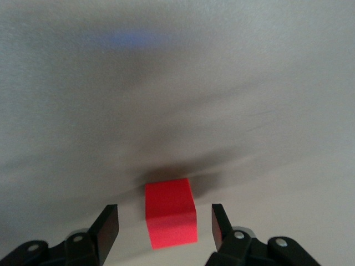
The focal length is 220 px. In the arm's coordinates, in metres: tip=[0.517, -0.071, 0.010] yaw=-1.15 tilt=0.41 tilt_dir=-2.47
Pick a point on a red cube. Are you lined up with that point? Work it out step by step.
Red cube: at (171, 214)
Where the gripper would land: (164, 211)
Gap right in the image ≈ 0.004 m
Gap up in the image ≈ 0.015 m
Image right, in the arm's axes = (cos(yaw), sin(yaw)) = (cos(-1.15), sin(-1.15)) = (0.408, -0.913)
Image up, in the arm's axes = (-sin(yaw), cos(yaw)) = (0.913, 0.408)
Move = gap right × image right + gap up × image up = 0.004 × (0.408, -0.913) + 0.015 × (0.913, 0.408) = (0.015, 0.002) m
New position = tip + move = (0.517, -0.071) + (0.015, 0.002) = (0.532, -0.069) m
Length of the move = √(0.015² + 0.002²) = 0.015 m
Lined up (within 0.02 m)? 0.015 < 0.02, so yes
